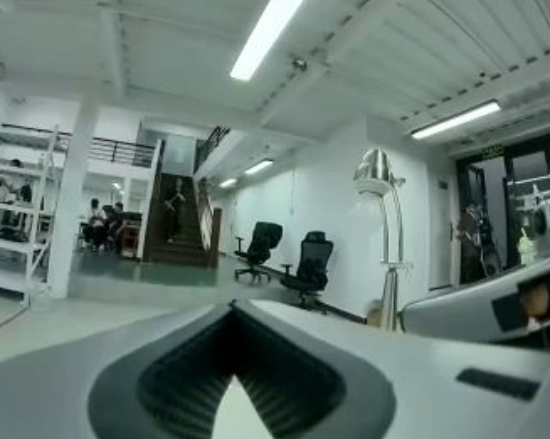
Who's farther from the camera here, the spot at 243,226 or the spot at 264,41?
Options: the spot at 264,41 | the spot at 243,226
the spot at 243,226
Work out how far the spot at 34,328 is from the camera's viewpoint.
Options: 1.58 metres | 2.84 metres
1.58 metres
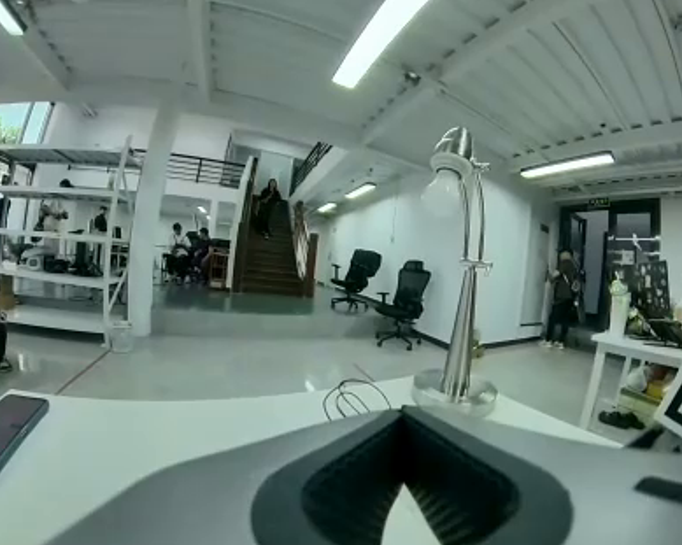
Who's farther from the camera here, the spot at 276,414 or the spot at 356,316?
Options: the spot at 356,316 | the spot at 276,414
the spot at 356,316
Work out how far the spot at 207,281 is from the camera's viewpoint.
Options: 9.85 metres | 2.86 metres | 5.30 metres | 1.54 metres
5.30 metres
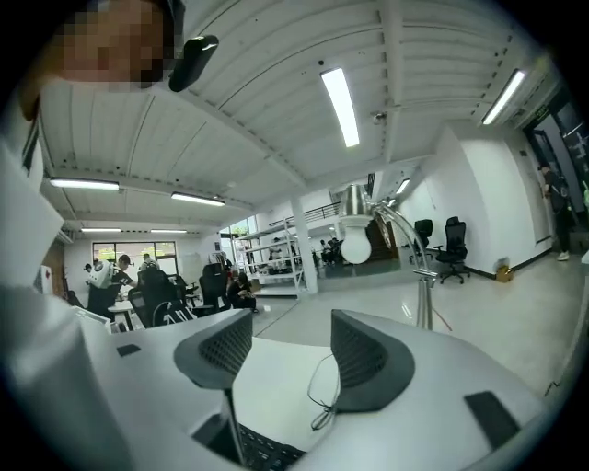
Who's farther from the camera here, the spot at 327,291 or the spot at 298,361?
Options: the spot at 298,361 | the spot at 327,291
the spot at 327,291
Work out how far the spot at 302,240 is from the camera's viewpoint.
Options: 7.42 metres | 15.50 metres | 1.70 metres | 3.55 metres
3.55 metres
